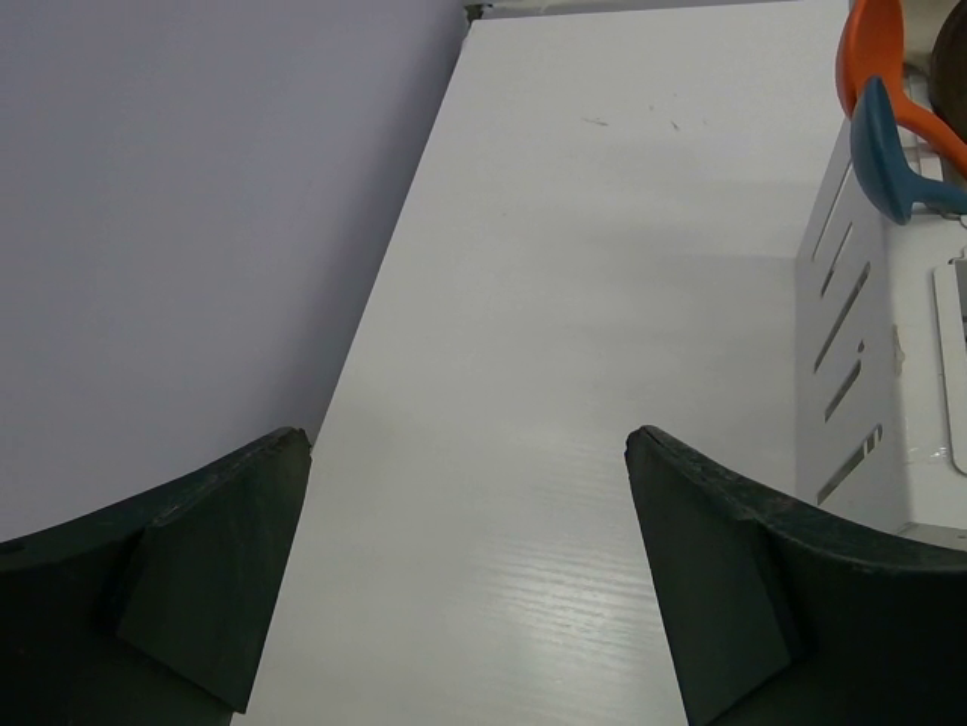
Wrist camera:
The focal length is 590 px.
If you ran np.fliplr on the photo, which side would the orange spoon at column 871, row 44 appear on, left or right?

Left.

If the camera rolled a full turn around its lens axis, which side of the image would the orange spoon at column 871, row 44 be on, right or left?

Right.

